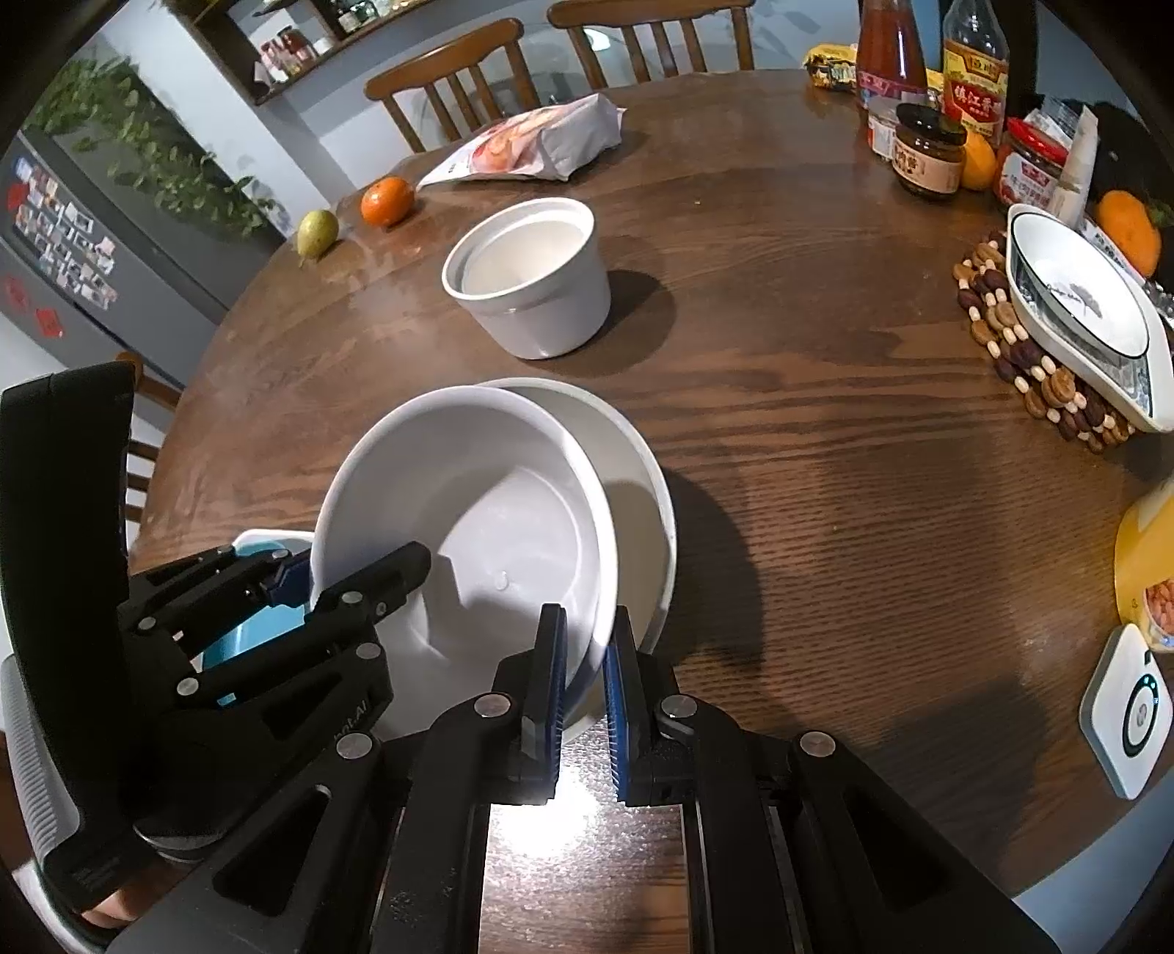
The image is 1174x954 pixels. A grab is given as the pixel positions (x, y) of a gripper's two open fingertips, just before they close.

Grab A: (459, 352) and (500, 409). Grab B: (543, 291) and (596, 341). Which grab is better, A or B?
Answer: B

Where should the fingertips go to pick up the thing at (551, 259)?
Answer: [[465, 342], [624, 280]]

